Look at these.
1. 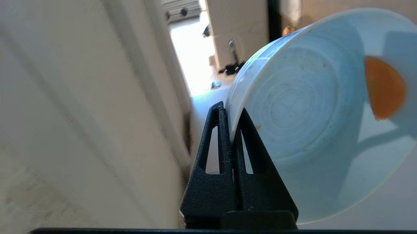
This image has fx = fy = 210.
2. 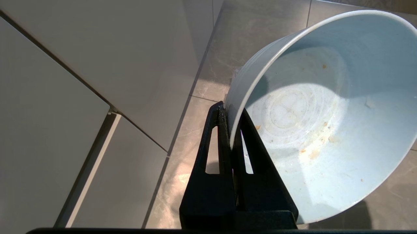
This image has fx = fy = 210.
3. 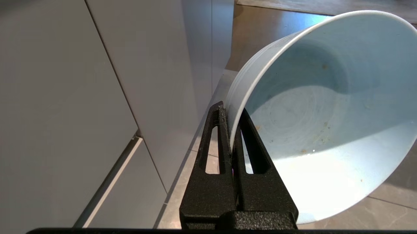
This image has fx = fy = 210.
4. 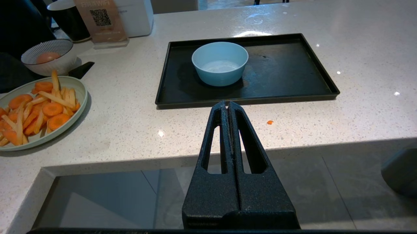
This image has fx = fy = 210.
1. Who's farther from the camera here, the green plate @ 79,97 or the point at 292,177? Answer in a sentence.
Of the green plate @ 79,97 and the point at 292,177, the one farther from the camera is the point at 292,177.
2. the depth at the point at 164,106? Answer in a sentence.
The point at 164,106 lies at roughly 0.43 metres from the camera.
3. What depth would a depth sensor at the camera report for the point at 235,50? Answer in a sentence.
Measured from the camera, the point at 235,50 is 0.48 metres away.
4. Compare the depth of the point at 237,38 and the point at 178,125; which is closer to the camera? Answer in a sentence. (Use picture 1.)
Comparing the point at 237,38 with the point at 178,125, the nearer to the camera is the point at 178,125.
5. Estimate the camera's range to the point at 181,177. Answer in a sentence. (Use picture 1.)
The range from the camera to the point at 181,177 is 0.49 metres.
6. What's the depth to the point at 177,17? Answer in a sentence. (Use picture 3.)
Seen from the camera, the point at 177,17 lies at a depth of 0.46 metres.
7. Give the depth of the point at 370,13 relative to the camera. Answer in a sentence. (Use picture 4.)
The z-distance from the camera to the point at 370,13 is 0.64 metres.
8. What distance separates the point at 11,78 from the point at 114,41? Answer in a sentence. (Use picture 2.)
The point at 114,41 lies at a distance from the point at 11,78 of about 0.13 metres.
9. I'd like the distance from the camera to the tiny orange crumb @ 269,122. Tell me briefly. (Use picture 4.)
The tiny orange crumb @ 269,122 sits 0.39 metres from the camera.
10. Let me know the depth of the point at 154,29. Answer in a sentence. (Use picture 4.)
From where the picture was taken, the point at 154,29 is about 0.65 metres away.
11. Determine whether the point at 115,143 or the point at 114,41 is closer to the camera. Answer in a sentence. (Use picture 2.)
Depth-wise, of the point at 115,143 and the point at 114,41, the nearer is the point at 114,41.
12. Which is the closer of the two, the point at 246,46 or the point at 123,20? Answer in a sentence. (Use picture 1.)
Comparing the point at 246,46 with the point at 123,20, the nearer to the camera is the point at 123,20.
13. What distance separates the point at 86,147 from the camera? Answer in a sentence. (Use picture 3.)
The point at 86,147 lies at roughly 0.29 metres from the camera.
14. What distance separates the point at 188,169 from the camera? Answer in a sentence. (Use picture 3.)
The distance from the camera to the point at 188,169 is 0.85 metres.
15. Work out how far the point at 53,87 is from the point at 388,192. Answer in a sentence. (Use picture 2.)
Measured point to point, the point at 53,87 and the point at 388,192 are 0.87 metres apart.
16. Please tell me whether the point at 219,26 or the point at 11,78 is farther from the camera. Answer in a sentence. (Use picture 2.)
Of the pair the point at 219,26 and the point at 11,78, the one farther out is the point at 219,26.
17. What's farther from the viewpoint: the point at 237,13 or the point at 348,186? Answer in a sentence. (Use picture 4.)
Given the point at 237,13 and the point at 348,186, the farther one from the lens is the point at 348,186.
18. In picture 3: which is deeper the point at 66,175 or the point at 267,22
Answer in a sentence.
Comparing the point at 267,22 and the point at 66,175, the more distant object is the point at 267,22.
